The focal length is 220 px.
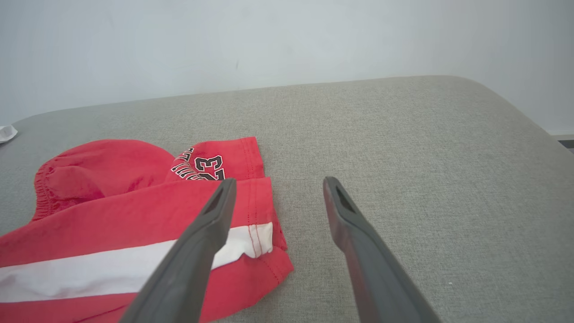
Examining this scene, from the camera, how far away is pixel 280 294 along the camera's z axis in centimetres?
17.2

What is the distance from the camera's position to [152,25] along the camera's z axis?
502 millimetres

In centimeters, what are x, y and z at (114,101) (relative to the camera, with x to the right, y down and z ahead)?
(-52.1, -23.2, 63.8)

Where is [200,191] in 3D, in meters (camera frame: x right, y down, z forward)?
(-0.074, 0.011, 0.184)

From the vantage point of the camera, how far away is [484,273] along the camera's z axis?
16.8 centimetres

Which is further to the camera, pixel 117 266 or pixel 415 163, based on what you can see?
pixel 415 163

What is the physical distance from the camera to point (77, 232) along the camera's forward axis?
0.561ft

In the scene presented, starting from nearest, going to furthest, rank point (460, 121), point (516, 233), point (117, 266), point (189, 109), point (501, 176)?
point (117, 266) < point (516, 233) < point (501, 176) < point (460, 121) < point (189, 109)

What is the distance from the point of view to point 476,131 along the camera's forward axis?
0.28 metres

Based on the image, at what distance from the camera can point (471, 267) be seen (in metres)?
0.17

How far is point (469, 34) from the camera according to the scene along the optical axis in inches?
19.02

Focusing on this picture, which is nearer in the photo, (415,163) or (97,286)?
(97,286)

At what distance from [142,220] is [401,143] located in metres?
0.28

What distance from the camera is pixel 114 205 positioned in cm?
17.8

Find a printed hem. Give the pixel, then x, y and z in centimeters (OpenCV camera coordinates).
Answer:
(211, 164), at (-8.5, -1.6, 24.1)

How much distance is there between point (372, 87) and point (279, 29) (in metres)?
0.28

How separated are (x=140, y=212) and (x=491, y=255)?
292 mm

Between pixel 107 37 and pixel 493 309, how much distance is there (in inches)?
32.91
